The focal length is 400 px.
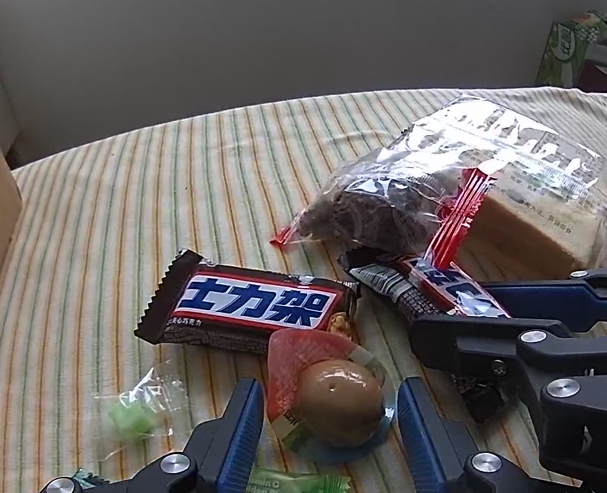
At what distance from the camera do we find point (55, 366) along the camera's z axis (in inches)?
5.25

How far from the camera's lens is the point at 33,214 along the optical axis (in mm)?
199

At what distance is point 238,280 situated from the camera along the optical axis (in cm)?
13.9

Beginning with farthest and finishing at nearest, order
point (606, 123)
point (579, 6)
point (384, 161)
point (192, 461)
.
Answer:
point (579, 6) > point (606, 123) > point (384, 161) > point (192, 461)

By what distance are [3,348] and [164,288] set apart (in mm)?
88

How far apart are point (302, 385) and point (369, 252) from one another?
6.4 cm

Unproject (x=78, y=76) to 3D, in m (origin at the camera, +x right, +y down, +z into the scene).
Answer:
(-0.376, -0.291, 0.546)

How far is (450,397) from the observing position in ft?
0.411

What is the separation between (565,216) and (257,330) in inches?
5.18

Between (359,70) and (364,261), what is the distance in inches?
25.03

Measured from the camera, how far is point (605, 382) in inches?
2.15

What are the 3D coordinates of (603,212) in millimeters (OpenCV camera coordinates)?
(133, -19, 141)

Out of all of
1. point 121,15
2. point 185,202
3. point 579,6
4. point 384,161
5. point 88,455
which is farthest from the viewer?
point 579,6

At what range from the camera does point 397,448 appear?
0.113 meters

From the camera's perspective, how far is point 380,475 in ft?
0.350

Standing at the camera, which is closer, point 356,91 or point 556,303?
point 556,303

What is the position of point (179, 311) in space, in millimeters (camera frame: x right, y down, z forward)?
(-44, 22, 133)

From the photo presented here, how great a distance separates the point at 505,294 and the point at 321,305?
0.068 metres

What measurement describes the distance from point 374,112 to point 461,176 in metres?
0.128

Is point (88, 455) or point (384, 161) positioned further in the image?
point (384, 161)

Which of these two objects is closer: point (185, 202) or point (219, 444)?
point (219, 444)

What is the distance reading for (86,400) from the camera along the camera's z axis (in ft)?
0.409

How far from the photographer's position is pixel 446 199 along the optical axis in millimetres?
142
